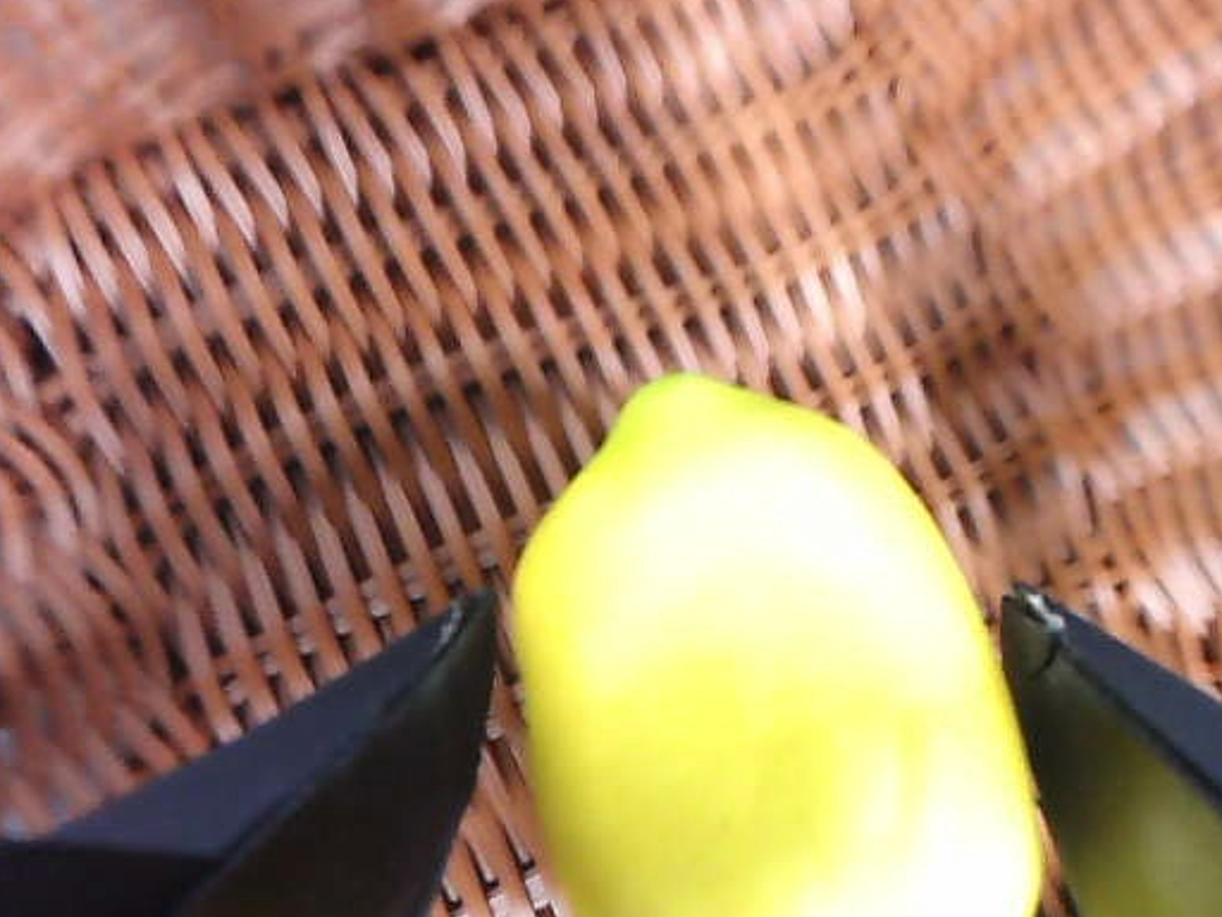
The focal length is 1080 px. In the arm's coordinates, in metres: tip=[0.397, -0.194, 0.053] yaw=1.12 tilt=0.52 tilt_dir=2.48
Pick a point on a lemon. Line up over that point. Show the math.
Lemon: at (772, 703)
Going straight down, the gripper lands at: (752, 624)
Offset right in the image ≈ -0.001 m
Offset up in the image ≈ -0.006 m
Image right, in the arm's axes = (cos(yaw), sin(yaw)) = (cos(1.12), sin(1.12)) = (0.436, 0.900)
Image up, in the arm's axes = (-sin(yaw), cos(yaw)) = (-0.900, 0.436)
Move = offset right × image right + offset up × image up = -0.001 × (0.436, 0.900) + (-0.006) × (-0.900, 0.436) = (0.005, -0.004) m
New position = tip + move = (0.397, -0.194) + (0.005, -0.004) = (0.402, -0.198) m
Distance to move = √(0.005² + (-0.004)²) = 0.006 m
Lined up before moving (within 0.02 m)? 0.006 < 0.02, so yes
